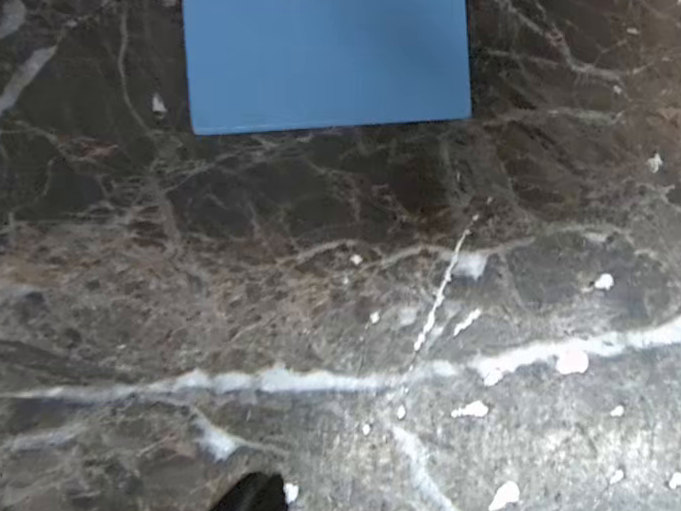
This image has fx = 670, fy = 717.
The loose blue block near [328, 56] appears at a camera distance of 0.149 m.
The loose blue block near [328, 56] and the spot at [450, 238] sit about 0.051 m from each other.
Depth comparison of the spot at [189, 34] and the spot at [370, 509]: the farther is the spot at [370, 509].
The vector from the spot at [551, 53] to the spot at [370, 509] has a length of 0.115 m.
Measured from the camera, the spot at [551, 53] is 0.154 m away.
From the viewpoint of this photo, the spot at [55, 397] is 0.190 m away.
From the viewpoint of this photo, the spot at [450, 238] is 0.168 m away.
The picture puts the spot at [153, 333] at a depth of 0.183 m.
